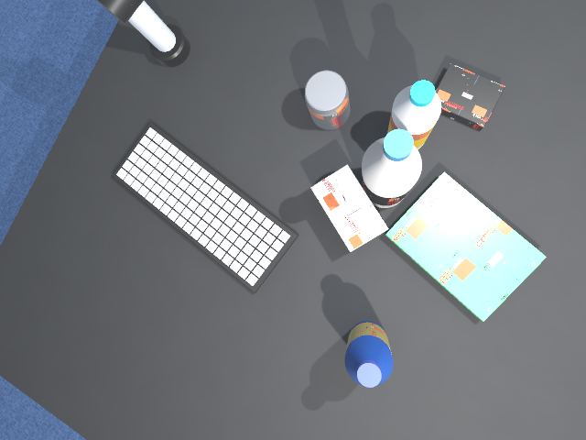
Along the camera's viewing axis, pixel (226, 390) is 74.0cm out.
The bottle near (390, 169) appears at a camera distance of 47.7cm.
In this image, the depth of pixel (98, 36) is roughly 163.7cm.
